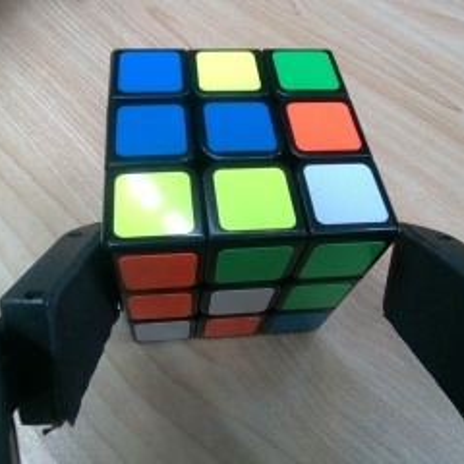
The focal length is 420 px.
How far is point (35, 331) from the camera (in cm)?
6.2
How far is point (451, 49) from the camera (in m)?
0.206
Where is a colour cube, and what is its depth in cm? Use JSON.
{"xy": [252, 227], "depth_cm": 6.7}
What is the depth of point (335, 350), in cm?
12.2
